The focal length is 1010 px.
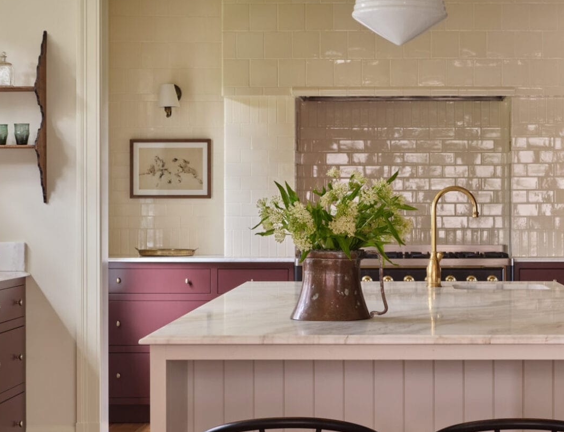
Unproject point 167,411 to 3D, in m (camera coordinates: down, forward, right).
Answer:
(0.48, 2.51, -0.28)

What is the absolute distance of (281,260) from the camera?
624 cm

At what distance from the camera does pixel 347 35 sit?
22.0 ft

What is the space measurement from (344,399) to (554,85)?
14.2 feet

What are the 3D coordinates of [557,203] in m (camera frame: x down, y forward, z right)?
(-0.08, 6.54, 1.83)

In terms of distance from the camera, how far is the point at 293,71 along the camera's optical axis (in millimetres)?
6713

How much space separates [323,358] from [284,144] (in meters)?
4.42

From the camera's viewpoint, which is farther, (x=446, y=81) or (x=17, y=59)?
(x=446, y=81)

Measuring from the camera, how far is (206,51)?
23.4ft

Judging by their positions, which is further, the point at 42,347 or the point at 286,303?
the point at 42,347

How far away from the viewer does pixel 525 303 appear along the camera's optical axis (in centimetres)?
311

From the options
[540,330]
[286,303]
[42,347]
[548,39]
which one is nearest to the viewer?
[540,330]

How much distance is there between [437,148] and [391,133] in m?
0.34

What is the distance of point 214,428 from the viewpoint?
2.48 metres

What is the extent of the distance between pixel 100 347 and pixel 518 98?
129 inches

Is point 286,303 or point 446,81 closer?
point 286,303

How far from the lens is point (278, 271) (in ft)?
20.5

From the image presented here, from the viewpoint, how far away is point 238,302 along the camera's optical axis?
3.21m

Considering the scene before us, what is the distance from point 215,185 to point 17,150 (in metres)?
2.39

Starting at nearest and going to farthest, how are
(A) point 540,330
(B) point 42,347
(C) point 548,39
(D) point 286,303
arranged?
(A) point 540,330 → (D) point 286,303 → (B) point 42,347 → (C) point 548,39

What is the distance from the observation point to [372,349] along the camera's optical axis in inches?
95.1

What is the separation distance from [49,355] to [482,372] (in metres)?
2.73

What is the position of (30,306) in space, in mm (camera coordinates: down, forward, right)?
(424, 4890, -1161)
